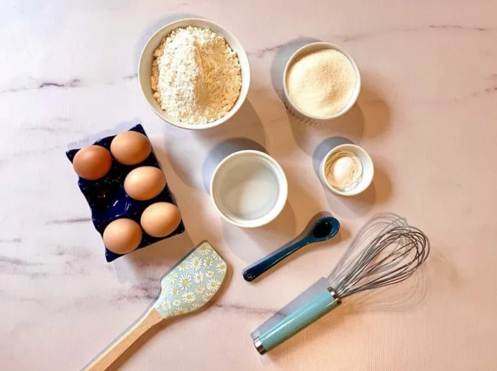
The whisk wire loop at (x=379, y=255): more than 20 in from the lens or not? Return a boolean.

true

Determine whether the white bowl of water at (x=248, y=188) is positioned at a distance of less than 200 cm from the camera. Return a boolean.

true

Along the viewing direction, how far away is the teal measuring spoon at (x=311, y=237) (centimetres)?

92 cm

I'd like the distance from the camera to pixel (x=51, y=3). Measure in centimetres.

92 cm

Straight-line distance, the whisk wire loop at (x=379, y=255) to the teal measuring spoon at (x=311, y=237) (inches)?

4 in

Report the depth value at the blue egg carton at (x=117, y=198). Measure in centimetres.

87 cm

